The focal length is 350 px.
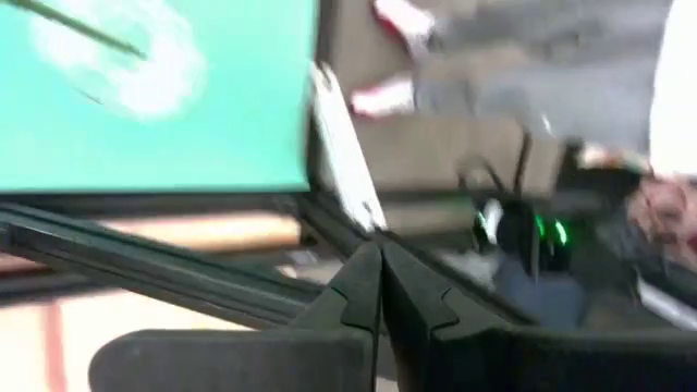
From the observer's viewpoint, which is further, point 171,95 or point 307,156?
point 307,156

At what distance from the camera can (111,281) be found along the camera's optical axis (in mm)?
213

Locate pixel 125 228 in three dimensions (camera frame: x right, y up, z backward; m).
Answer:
(-0.172, -0.022, -0.268)

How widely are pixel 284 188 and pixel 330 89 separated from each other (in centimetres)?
10.2

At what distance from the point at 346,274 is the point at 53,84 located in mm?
262

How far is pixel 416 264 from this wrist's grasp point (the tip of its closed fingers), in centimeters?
2.4

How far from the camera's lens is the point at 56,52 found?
226 mm

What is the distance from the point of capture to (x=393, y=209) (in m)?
0.404

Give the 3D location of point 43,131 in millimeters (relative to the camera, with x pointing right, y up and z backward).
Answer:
(-205, 45, -233)

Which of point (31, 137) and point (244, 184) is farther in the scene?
point (244, 184)

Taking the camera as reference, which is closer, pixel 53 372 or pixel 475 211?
pixel 53 372

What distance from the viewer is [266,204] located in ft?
1.056

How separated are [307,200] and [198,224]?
94 millimetres

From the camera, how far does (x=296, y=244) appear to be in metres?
0.342

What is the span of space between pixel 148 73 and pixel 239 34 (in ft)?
0.243

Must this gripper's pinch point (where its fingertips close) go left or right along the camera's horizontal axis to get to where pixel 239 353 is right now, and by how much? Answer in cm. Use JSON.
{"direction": "left", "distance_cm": 2.1}

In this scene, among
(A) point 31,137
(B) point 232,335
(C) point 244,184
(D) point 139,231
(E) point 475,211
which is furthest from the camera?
(E) point 475,211

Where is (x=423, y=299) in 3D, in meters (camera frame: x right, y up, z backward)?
(0.014, -0.020, -0.069)

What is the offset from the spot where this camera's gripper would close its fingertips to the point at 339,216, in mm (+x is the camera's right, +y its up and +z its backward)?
(-19, 6, -167)

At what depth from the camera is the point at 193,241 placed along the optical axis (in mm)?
297

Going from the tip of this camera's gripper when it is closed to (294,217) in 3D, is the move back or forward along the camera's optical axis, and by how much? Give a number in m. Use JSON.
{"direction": "forward", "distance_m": 0.223}

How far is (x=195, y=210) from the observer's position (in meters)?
0.293

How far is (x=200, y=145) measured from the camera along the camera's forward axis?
0.939ft

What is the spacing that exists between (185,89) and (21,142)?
10.9cm

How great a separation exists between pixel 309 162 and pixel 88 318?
0.729 feet

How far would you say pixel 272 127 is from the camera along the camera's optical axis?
0.312 m

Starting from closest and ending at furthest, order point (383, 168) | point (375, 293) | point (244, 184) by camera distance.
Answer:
point (375, 293), point (244, 184), point (383, 168)
